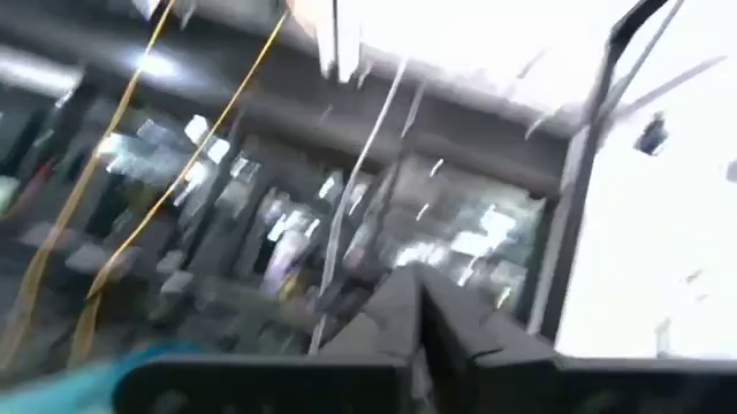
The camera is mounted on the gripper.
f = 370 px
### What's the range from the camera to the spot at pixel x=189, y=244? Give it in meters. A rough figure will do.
2.5

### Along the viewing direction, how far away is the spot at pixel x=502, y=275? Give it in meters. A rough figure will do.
2.9

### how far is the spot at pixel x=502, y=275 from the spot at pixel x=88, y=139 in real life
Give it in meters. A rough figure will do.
3.1

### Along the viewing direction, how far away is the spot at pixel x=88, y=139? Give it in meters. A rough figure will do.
2.6

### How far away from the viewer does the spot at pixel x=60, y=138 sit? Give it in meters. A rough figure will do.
2.5

